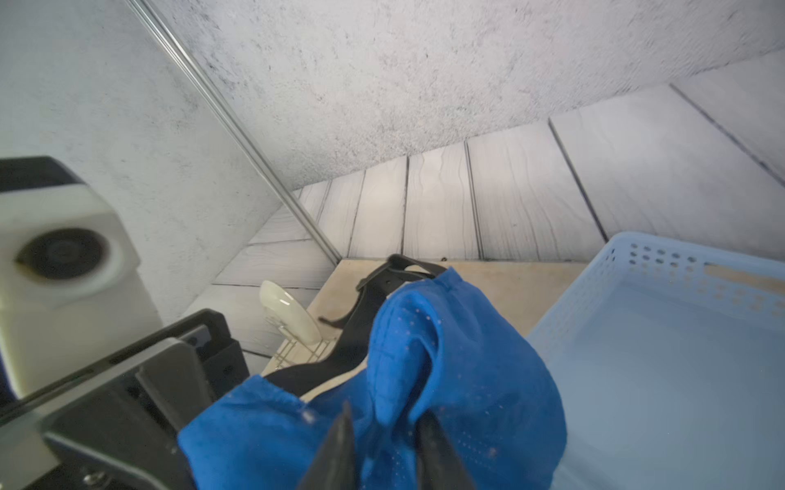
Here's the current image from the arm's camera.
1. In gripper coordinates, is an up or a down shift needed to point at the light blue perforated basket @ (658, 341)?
Down.
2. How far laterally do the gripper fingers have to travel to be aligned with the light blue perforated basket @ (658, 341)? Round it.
Right: 33 cm.
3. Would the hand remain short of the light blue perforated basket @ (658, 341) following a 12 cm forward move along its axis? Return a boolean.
True
